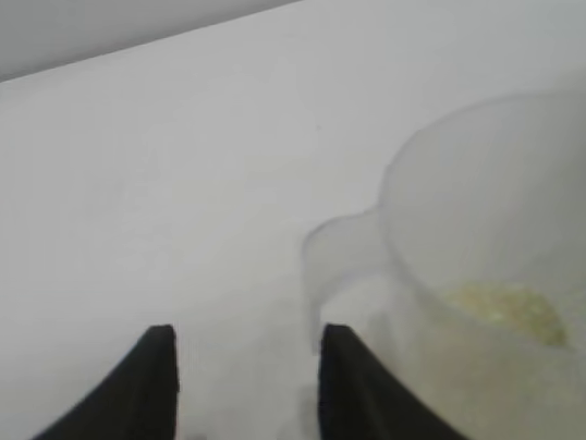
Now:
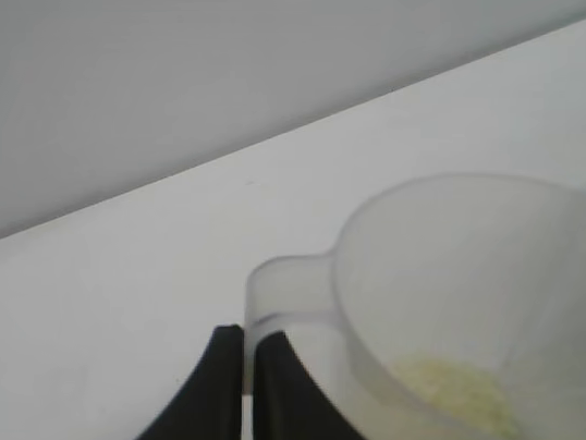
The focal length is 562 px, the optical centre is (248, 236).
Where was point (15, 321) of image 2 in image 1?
[56, 140]
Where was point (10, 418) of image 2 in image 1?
[50, 214]
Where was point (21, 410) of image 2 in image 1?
[60, 208]
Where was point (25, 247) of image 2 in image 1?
[65, 79]
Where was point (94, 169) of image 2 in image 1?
[136, 10]
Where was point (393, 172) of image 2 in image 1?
[435, 37]
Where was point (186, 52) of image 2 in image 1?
out of view
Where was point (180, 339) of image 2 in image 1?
[209, 164]
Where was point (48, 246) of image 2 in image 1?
[88, 80]
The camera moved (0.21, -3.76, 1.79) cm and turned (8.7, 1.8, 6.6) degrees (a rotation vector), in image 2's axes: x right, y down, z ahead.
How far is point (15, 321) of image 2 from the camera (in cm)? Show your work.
In image 1: (56, 140)
Lens distortion: small
Without the rotation = (56, 140) rotated by (-8.7, -1.8, -6.6) degrees = (33, 249)
Disparity in y = 249 - 321 = -72 px
Pixels from centre = 249 - 236 = 13 px
Depth = (focal length * move down - pixels from centre * move ahead) / disparity = (562 * (-3.76) - 13 * 1.79) / (-72) = (-2113.12 - 23.27) / (-72) = -2136.39 / (-72) = 29.7 cm
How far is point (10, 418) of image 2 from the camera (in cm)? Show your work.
In image 1: (50, 214)
Lens distortion: small
Without the rotation = (50, 214) rotated by (-8.7, -1.8, -6.6) degrees = (32, 324)
Disparity in y = 324 - 418 = -94 px
Pixels from centre = 324 - 236 = 88 px
Depth = (focal length * move down - pixels from centre * move ahead) / disparity = (562 * (-3.76) - 88 * 1.79) / (-94) = (-2113.12 - 157.52) / (-94) = -2270.64 / (-94) = 24.2 cm
